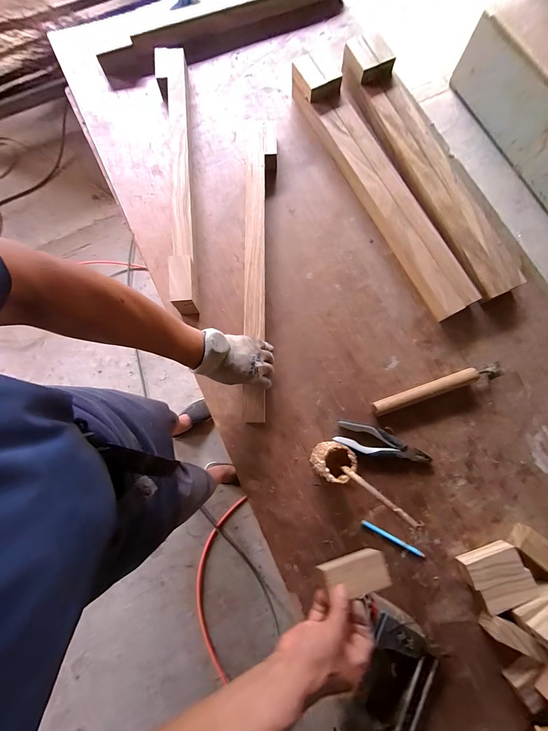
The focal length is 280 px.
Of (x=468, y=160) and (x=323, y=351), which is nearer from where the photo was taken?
(x=323, y=351)

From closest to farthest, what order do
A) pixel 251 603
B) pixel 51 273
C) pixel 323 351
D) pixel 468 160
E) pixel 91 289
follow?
pixel 51 273 < pixel 91 289 < pixel 323 351 < pixel 251 603 < pixel 468 160

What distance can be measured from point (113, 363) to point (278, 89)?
1.346 m

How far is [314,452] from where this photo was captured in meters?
0.578

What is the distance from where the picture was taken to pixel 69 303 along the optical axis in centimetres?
30.4

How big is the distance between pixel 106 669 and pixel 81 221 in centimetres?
230.3

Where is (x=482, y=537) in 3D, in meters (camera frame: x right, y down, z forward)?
(0.419, 0.345, 0.562)

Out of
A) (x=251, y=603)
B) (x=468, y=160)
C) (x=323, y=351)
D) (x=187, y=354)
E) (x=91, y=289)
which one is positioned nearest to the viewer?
(x=91, y=289)

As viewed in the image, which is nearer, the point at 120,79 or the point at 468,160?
the point at 120,79

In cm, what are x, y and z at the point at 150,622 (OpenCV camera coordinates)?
(-55.2, 114.7, 125.1)

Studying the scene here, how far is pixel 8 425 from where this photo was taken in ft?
0.684

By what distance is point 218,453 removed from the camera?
1368 mm

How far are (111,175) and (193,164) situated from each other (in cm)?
22.3

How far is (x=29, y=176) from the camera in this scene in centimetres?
181.7

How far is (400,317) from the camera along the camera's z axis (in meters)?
0.648

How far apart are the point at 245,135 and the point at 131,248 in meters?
1.142

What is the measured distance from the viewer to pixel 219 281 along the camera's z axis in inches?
26.10

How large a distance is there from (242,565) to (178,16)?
77.34 inches

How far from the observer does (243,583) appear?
50.25 inches

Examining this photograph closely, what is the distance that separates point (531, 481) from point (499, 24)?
235.0 cm

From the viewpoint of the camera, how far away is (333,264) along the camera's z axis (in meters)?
0.677

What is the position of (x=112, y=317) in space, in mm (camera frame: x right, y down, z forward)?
(-198, -59, 343)

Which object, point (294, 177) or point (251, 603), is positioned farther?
point (251, 603)
